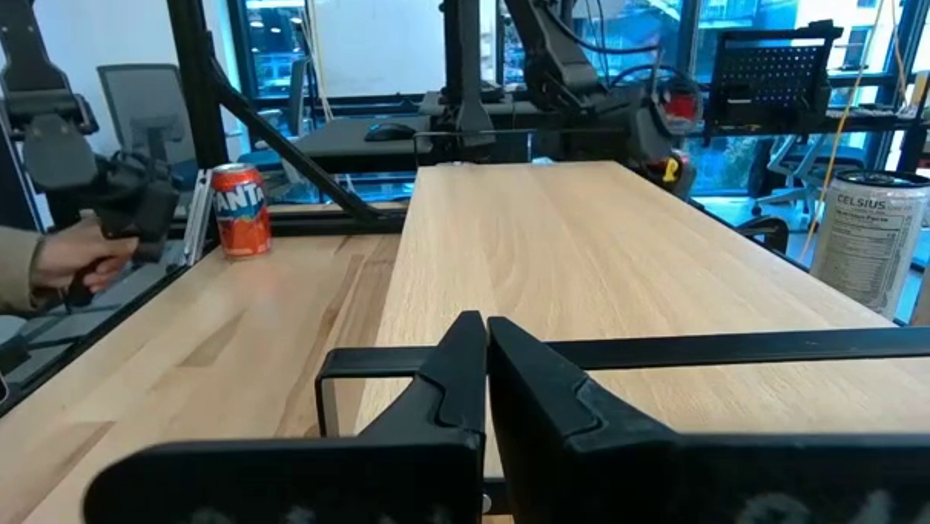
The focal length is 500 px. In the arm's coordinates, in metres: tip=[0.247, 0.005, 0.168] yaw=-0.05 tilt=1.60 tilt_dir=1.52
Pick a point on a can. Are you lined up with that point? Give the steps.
Can: at (877, 198)
Spot straight below the gripper: below the picture
Gap right in the picture ~ 0.287 m
Gap up in the picture ~ 0.240 m
Picture right, in the arm's axes = (cos(yaw), sin(yaw)) = (cos(-0.05), sin(-0.05)) = (0.999, -0.050)
Picture up, in the arm's axes = (-sin(yaw), cos(yaw)) = (0.050, 0.999)
Move = gap right * picture right + gap up * picture up = 0.287 * (0.999, -0.050) + 0.240 * (0.050, 0.999) = (0.299, 0.225) m
Goal = tip + move = (0.247, 0.005) + (0.299, 0.225) = (0.546, 0.230) m
Distance to move = sqrt(0.299**2 + 0.225**2) = 0.374 m
Lined up (within 0.02 m)? 0.374 >= 0.02, so no
